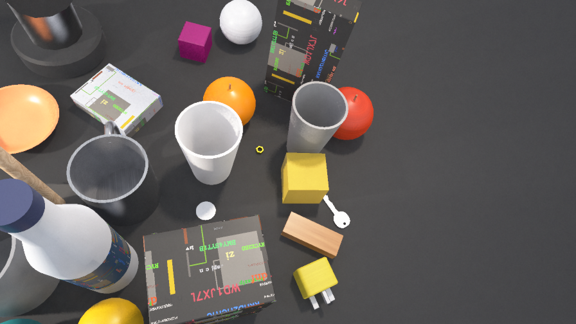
the key near x=338, y=215 camera distance:
492 millimeters
distance from camera to the cup near x=209, y=139:
478 millimeters
depth of the block near x=312, y=235:
459 millimeters
the point at x=158, y=278 camera range:
263 millimeters
greater camera distance (the point at x=197, y=170, the box near x=207, y=272):
the point at x=197, y=170
depth at the point at x=72, y=269:
287 millimeters
the key near x=338, y=215 to the cup near x=209, y=139 dist:
202 millimeters
